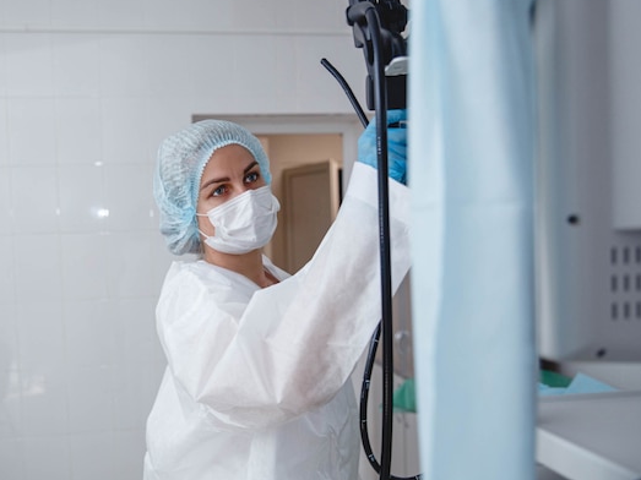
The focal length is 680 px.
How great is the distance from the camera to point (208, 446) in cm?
127

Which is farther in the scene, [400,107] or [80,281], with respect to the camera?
[80,281]

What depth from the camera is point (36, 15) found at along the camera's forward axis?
238cm

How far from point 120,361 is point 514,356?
216 cm

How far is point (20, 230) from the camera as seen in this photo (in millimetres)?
2388

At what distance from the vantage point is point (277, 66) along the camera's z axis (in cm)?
254

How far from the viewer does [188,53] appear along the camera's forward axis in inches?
97.3

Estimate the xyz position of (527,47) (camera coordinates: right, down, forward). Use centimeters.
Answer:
(15, -14, 51)

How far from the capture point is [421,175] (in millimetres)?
532

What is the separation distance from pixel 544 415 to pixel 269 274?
107cm

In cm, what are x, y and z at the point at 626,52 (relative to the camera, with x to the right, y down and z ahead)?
(22, -14, 49)

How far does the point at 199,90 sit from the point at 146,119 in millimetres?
219

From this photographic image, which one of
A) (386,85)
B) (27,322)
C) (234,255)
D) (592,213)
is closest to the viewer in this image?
(592,213)

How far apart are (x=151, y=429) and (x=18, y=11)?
1686 mm

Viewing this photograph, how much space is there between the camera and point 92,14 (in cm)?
241

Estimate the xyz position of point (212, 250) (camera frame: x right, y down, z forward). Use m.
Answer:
(-0.24, 0.02, 1.53)

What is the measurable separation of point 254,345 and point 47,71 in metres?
1.79

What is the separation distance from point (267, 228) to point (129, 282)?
1.13 m

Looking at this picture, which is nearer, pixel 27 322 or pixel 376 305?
pixel 376 305

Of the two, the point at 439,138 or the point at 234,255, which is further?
the point at 234,255

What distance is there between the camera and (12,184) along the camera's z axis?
2.38 m

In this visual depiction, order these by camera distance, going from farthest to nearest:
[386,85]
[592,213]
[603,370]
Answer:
[603,370], [386,85], [592,213]

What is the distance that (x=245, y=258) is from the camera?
1.53 m
